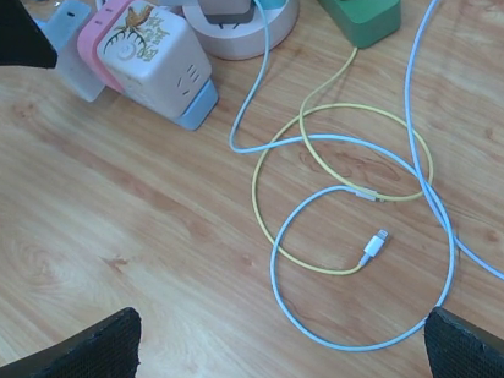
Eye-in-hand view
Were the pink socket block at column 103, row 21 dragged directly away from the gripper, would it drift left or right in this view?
left

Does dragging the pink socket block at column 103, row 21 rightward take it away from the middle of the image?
no

